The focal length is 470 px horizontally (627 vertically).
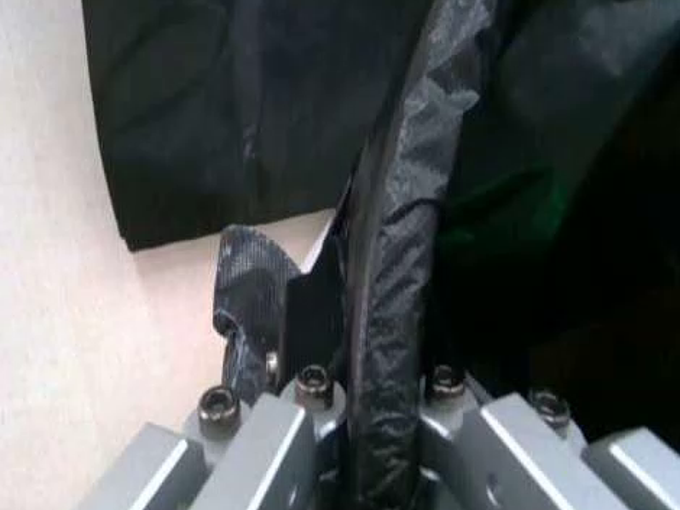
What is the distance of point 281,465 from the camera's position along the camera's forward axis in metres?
0.074

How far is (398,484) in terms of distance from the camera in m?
0.089

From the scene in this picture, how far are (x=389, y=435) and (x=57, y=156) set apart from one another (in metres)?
0.261

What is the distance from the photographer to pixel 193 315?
0.323 m

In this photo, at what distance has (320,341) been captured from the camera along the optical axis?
111 millimetres

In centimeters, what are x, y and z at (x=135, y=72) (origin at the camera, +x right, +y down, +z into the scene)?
(-10.9, -7.3, 24.4)

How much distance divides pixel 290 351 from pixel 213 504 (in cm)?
4.6

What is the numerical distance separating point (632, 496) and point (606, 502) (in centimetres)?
1.2

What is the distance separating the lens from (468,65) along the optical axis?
9.1cm

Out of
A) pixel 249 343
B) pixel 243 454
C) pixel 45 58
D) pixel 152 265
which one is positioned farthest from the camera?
pixel 152 265

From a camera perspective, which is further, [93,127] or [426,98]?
[93,127]

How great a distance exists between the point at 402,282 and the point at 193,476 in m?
0.046

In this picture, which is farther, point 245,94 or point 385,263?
point 245,94

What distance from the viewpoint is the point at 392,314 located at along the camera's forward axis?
0.289 ft

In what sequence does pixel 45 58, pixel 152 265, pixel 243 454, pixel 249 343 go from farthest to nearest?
pixel 152 265
pixel 45 58
pixel 249 343
pixel 243 454

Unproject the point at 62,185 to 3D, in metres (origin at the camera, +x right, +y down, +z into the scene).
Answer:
(-0.167, -0.031, 0.272)

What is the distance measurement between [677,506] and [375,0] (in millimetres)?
249

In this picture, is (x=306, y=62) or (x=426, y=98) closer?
(x=426, y=98)

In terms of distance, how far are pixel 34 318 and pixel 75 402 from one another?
0.054 metres

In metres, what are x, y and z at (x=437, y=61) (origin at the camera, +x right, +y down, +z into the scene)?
(0.018, -0.027, 0.089)

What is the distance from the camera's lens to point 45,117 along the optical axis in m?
0.260

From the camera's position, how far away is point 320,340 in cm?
11.1

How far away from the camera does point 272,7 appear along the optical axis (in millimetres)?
257
